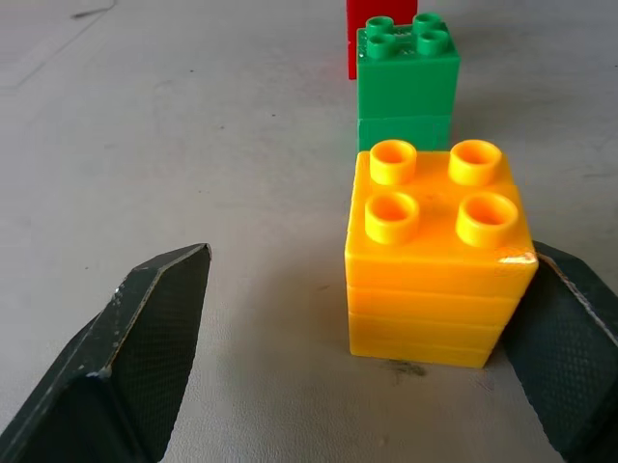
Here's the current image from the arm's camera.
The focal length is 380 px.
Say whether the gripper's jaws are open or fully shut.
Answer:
Open
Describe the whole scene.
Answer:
Toy building blocks in yellow-orange, green and red stand in a line on a plain grey surface. The dark jaws of a gripper reach in from the lower left and right, on either side of the nearest block.
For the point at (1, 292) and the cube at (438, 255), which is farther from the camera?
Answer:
The point at (1, 292).
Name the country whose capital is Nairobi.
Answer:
Kenya
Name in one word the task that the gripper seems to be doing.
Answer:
Grasping
